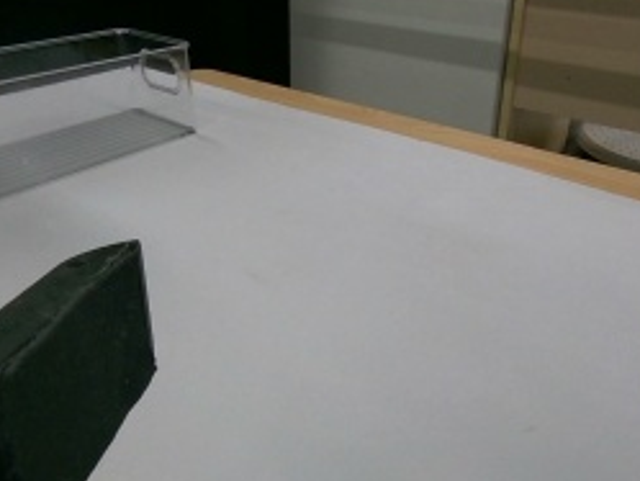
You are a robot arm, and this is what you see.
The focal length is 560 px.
Question: Report the depth value at pixel column 268, row 145. Use mm.
Answer: 448 millimeters

Question: Report the depth value at pixel column 600, row 104. Use mm.
Answer: 1312 millimeters

Question: Report the depth value at pixel column 271, row 243. Use mm.
Answer: 318 millimeters

Question: Report the depth value at pixel column 50, row 60. Use mm.
Answer: 451 millimeters

Question: Report the depth value at pixel column 638, row 165. Use mm.
Answer: 1651 millimeters

